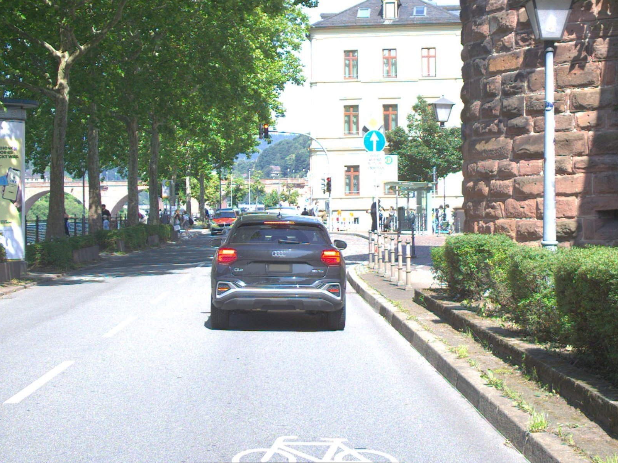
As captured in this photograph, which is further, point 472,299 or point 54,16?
point 54,16

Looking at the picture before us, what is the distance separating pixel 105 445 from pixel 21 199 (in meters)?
24.4

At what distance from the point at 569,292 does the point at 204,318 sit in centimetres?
967

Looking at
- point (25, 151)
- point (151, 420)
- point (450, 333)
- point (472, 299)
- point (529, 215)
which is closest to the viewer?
point (151, 420)

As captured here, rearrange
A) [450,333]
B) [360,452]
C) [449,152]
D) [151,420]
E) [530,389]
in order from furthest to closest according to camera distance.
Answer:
[449,152]
[450,333]
[530,389]
[151,420]
[360,452]

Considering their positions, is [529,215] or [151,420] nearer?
[151,420]

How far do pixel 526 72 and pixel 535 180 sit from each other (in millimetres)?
2233

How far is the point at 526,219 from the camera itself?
2710cm

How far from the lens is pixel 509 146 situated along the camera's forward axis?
27589 mm

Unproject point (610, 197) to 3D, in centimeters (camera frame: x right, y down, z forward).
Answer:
(588, -65, 2589)

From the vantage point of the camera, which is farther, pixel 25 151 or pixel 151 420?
pixel 25 151

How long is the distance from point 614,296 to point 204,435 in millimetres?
2968

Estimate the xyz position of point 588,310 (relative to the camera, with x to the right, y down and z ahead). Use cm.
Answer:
(209, 59, 994)

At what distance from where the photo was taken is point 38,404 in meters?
10.5

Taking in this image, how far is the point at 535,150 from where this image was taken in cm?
2678

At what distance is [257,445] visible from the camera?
8702mm

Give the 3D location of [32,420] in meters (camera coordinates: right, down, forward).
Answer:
(-2.04, 1.39, 9.72)

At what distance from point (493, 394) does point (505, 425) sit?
0.97m

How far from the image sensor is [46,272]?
33363 mm

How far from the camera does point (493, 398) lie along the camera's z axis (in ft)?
33.9

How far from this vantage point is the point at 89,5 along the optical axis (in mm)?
41570

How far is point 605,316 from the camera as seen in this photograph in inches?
380

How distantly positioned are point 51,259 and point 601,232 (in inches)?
603
